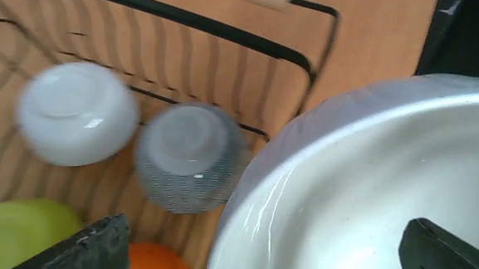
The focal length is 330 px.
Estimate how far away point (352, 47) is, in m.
0.441
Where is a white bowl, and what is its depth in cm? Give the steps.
Pixel: (77, 113)
Edges: (54, 67), (100, 160)
Apparent size = √((100 - 54)² + (160 - 67)²) = 104 px
Physical size ≈ 10.1 cm
Distance from the camera = focal length · physical size / apparent size = 330 · 10.1 / 104 = 32.0 cm
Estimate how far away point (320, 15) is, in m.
0.460
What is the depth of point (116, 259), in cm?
8.7
